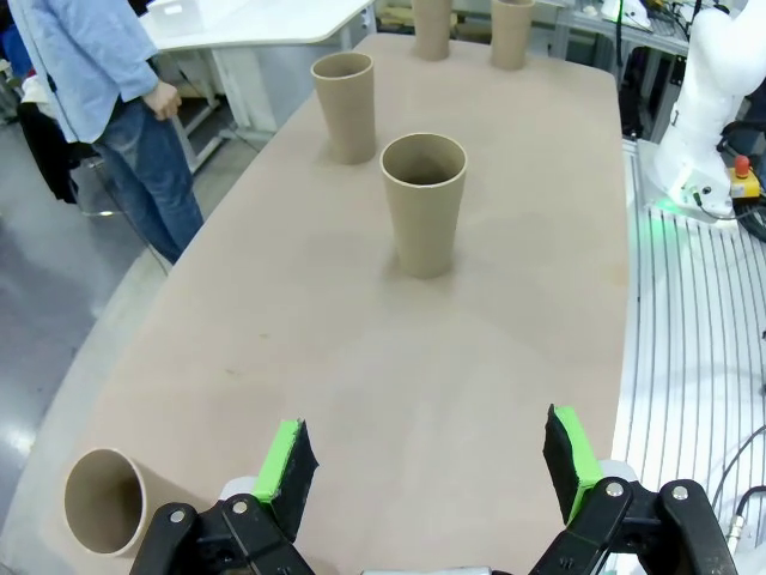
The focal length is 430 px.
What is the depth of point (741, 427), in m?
0.49
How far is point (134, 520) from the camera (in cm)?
31.8
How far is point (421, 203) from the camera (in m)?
0.41
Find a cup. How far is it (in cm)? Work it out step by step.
Location: (424, 167)
Edges: (389, 206), (459, 206)
Span in pixels = 459 - 389 = 70 px
Physical span ≈ 7.0 cm
Distance from the camera = focal length × physical span / span in pixels = 430 × 7.0 / 70 = 43.0 cm
